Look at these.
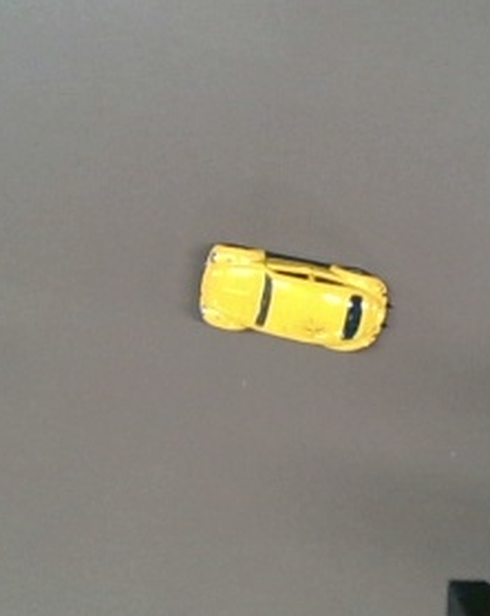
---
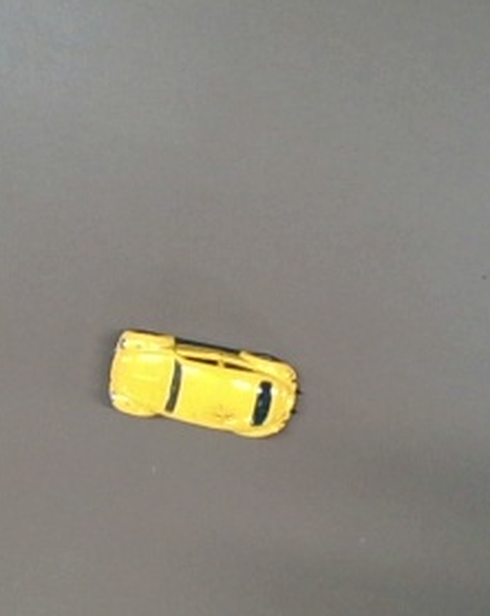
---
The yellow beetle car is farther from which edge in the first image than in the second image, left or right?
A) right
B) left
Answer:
B)
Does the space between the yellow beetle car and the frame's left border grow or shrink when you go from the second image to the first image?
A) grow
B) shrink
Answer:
A)
